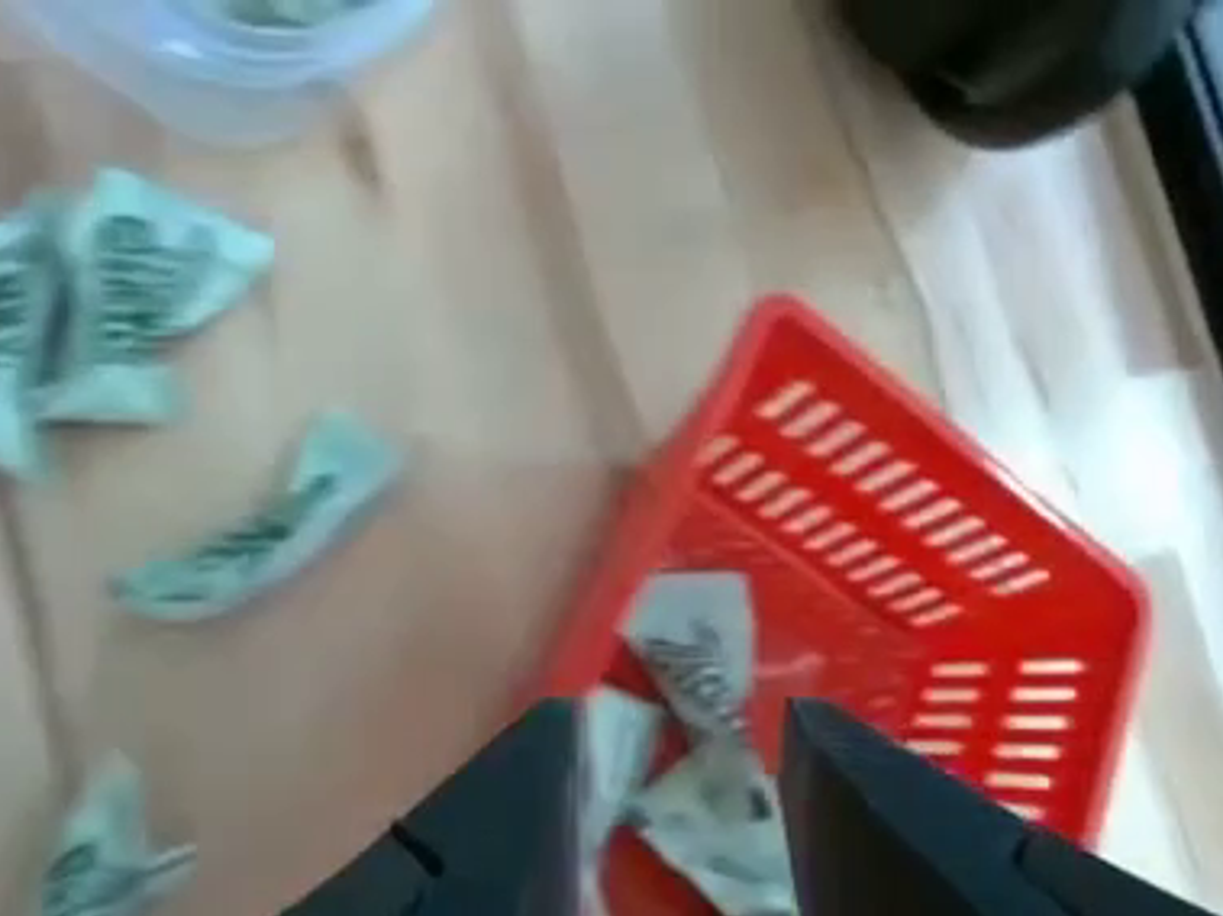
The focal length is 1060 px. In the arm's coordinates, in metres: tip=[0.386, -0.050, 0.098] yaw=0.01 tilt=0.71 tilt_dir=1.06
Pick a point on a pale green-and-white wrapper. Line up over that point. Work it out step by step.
Pale green-and-white wrapper: at (162, 256)
Spot straight below the gripper: (438, 790)
Error right in the picture ≈ -0.060 m
Error up in the picture ≈ 0.095 m
Picture right, in the arm's axes = (cos(yaw), sin(yaw)) = (cos(0.01), sin(0.01)) = (1.000, 0.010)
Picture up, in the arm's axes = (-sin(yaw), cos(yaw)) = (-0.010, 1.000)
Move = error right · picture right + error up · picture up = -0.060 · (1.000, 0.010) + 0.095 · (-0.010, 1.000) = (-0.061, 0.094) m
Target = tip + move = (0.386, -0.050) + (-0.061, 0.094) = (0.325, 0.044) m
Length of the move = √((-0.061)² + 0.094²) = 0.112 m
Lined up already (within 0.02 m)? 0.112 ≥ 0.02, so no
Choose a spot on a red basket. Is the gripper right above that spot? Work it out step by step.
Red basket: at (950, 617)
Spot straight below the gripper: (438, 790)
Error right in the picture ≈ 0.120 m
Error up in the picture ≈ 0.042 m
Picture right, in the arm's axes = (cos(yaw), sin(yaw)) = (cos(0.01), sin(0.01)) = (1.000, 0.010)
Picture up, in the arm's axes = (-sin(yaw), cos(yaw)) = (-0.010, 1.000)
Move = error right · picture right + error up · picture up = 0.120 · (1.000, 0.010) + 0.042 · (-0.010, 1.000) = (0.120, 0.043) m
Target = tip + move = (0.386, -0.050) + (0.120, 0.043) = (0.506, -0.007) m
Length of the move = √(0.120² + 0.043²) = 0.127 m
Lined up (within 0.02 m)? 0.127 ≥ 0.02, so no
